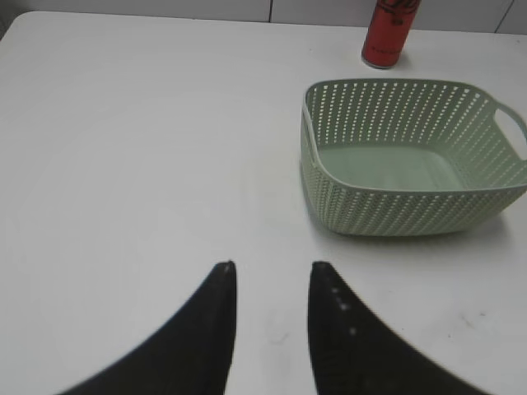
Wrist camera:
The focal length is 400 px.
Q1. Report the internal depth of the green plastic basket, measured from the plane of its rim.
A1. 9.3 cm

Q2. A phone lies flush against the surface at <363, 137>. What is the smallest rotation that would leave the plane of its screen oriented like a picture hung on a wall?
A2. 3°

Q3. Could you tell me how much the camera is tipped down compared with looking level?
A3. 51°

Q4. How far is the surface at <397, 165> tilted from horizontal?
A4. 1°

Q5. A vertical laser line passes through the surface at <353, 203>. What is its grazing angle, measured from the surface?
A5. 3°

